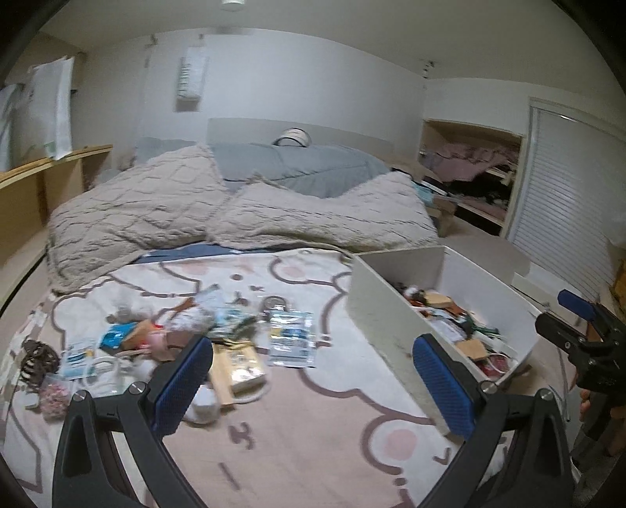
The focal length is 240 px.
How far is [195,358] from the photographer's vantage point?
91mm

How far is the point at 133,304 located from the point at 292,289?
1.031 feet

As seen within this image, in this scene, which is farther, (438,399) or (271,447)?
(271,447)

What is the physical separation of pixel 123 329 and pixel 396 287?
48.8cm

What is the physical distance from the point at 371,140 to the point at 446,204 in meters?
0.719

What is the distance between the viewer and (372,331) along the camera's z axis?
37.0 centimetres

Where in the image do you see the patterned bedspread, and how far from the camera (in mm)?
(313,438), 227 mm

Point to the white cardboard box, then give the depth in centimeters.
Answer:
(376, 313), 35.7 centimeters

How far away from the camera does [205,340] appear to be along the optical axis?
10.3 centimetres

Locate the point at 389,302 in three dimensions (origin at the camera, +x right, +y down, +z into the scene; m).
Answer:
(0.110, 0.047, 0.323)

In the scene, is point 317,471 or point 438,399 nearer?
point 438,399

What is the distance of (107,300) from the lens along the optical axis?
348mm

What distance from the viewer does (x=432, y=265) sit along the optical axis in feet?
1.647

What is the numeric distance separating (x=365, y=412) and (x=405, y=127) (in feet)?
5.470

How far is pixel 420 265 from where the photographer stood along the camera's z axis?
486mm

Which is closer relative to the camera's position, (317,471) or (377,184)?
(317,471)

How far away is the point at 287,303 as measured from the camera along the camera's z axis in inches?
16.32

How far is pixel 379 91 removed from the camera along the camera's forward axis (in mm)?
1156

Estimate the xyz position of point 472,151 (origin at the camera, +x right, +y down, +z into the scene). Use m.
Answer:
(1.035, -0.752, 1.149)
